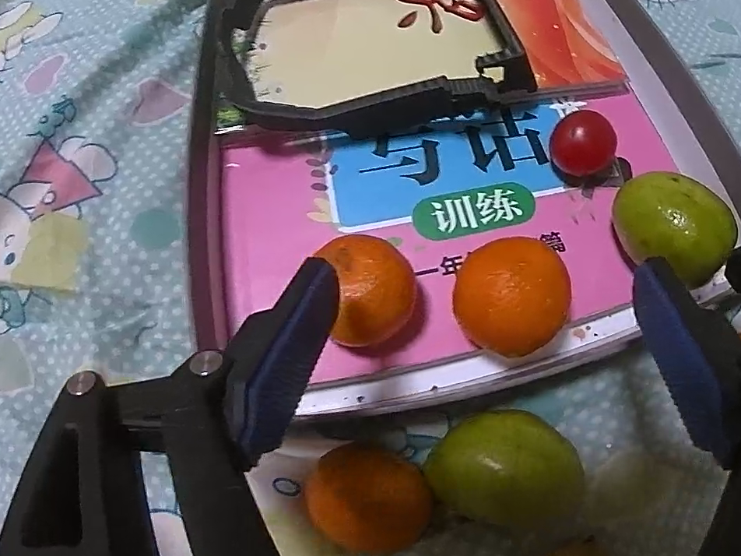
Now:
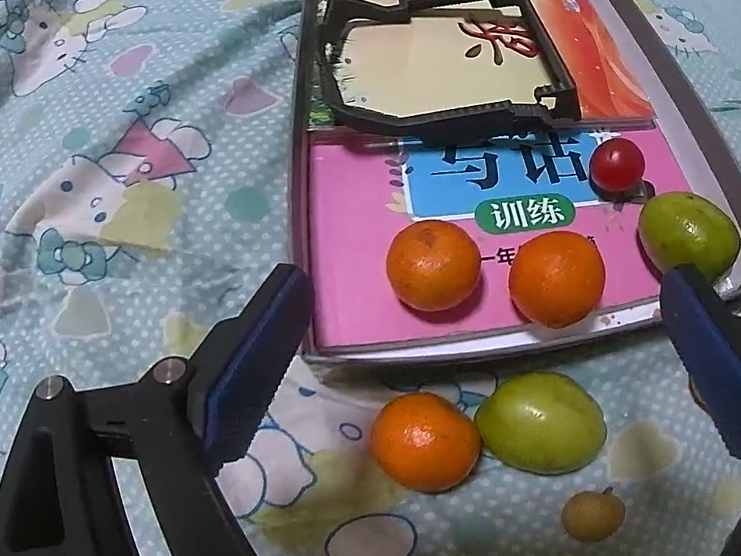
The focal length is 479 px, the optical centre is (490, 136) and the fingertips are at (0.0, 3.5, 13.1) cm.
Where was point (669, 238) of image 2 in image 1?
[651, 234]
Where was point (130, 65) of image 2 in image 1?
[43, 80]
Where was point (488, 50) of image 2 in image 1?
[425, 17]
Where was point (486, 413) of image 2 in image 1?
[437, 463]
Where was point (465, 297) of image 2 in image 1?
[401, 324]
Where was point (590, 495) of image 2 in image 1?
[570, 546]
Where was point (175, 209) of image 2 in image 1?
[81, 242]
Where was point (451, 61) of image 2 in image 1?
[381, 34]
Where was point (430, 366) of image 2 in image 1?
[363, 411]
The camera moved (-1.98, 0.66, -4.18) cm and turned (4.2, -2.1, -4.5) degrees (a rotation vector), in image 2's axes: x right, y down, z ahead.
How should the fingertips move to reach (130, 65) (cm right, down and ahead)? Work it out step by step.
Match in image 1: (43, 80)
Lens distortion: too large to triangulate
Depth by eye ≈ 23.3 cm
Right of the camera ≈ -22.3 cm
Down from the camera ≈ -4.4 cm
Offset = (right, down, depth) − fingertips = (-22.3, -4.4, 23.3) − (0.0, 3.5, 13.1) = (-22.3, -7.9, 10.2) cm
Between the fingers? no
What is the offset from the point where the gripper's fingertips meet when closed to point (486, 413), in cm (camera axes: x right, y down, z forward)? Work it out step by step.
Match in image 1: (437, 463)
Lens distortion: too large to triangulate
Depth by eye ≈ 15.7 cm
Right of the camera ≈ -0.1 cm
Down from the camera ≈ 10.3 cm
Offset = (right, down, depth) − fingertips = (-0.1, 10.3, 15.7) − (0.0, 3.5, 13.1) = (-0.1, 6.8, 2.6) cm
Between the fingers? no
